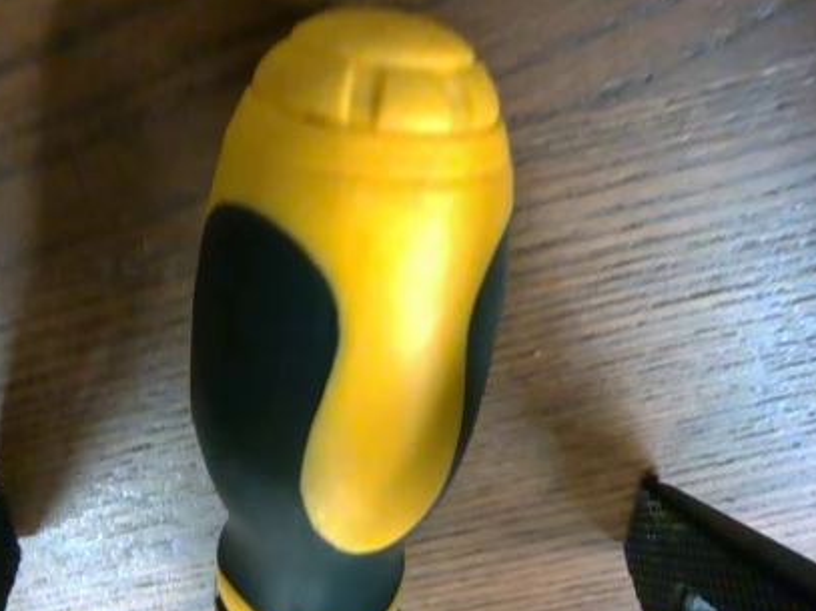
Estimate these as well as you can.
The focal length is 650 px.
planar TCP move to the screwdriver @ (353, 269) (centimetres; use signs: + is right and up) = 0.3, 5.2
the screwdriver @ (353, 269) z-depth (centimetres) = 5.0
